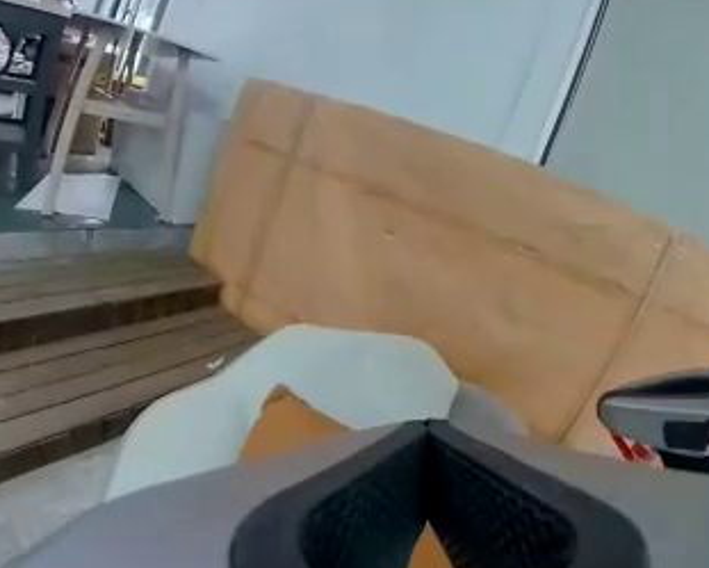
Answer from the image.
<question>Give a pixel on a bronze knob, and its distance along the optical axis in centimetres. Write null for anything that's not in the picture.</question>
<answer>null</answer>
